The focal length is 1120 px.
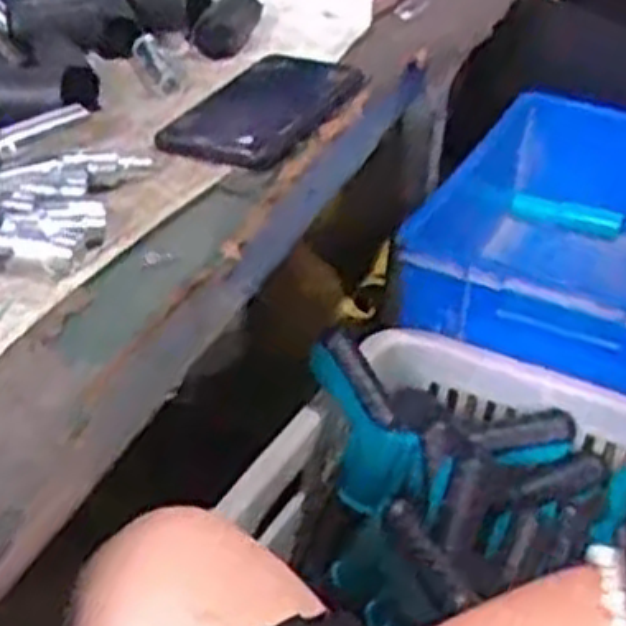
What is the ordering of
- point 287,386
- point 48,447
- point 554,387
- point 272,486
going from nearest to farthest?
1. point 48,447
2. point 272,486
3. point 554,387
4. point 287,386

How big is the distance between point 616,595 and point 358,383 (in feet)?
1.733

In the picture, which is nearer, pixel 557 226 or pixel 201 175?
pixel 201 175

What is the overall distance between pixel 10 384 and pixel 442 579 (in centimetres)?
31.3

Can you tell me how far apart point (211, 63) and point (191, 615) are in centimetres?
44.0

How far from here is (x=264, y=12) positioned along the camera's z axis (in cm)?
89.6

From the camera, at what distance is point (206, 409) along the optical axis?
3.661 ft

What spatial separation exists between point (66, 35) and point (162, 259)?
0.265 m

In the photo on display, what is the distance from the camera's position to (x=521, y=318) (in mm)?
938

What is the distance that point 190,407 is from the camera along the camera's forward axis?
43.87 inches

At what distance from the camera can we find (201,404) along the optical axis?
1.113m

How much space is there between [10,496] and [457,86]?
0.843 m

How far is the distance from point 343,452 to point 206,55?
32.7 centimetres

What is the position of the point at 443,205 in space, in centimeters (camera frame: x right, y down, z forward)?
(14.6, -12.1, 126.5)

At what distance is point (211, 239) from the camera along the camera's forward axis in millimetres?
583

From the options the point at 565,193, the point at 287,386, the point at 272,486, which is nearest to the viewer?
the point at 272,486

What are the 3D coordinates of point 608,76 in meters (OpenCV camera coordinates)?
(0.321, -0.258, 1.234)

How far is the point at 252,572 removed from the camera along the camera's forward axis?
0.507 meters

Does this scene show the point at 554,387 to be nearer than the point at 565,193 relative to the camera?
Yes

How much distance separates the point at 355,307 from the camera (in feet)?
3.641

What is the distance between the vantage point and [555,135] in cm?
122.8

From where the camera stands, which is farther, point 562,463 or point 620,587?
point 562,463

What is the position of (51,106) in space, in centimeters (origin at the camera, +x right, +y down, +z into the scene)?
(-15.8, -12.5, 66.6)
